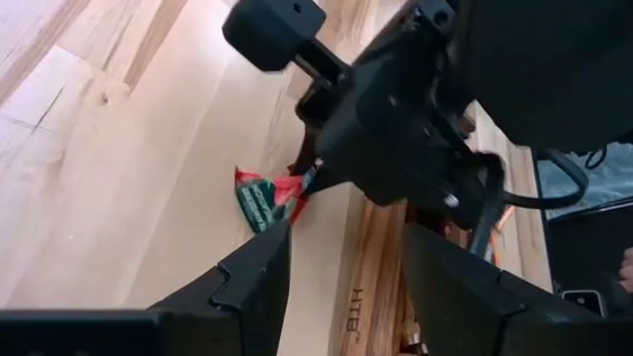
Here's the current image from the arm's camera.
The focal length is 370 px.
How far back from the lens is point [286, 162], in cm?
27.5
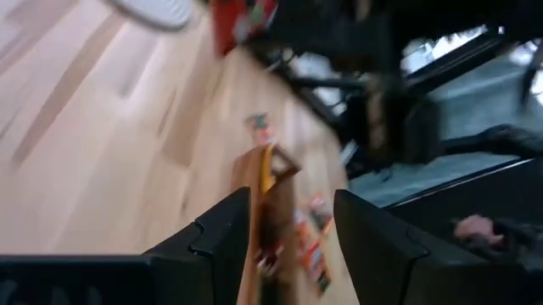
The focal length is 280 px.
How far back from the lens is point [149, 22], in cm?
37.7
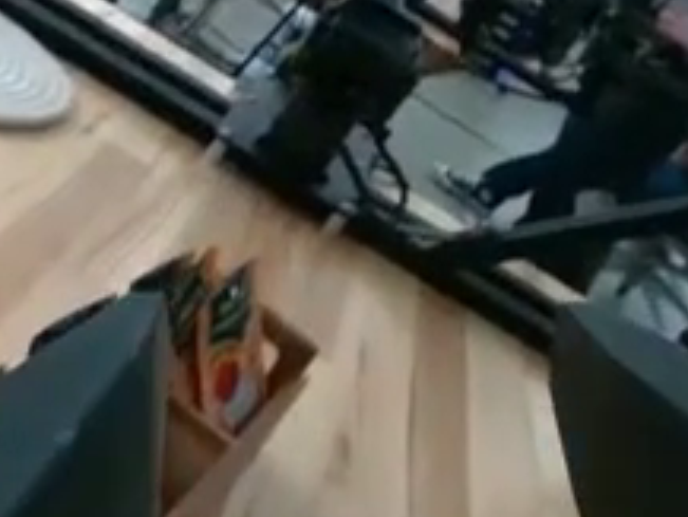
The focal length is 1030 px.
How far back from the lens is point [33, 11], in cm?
78.2
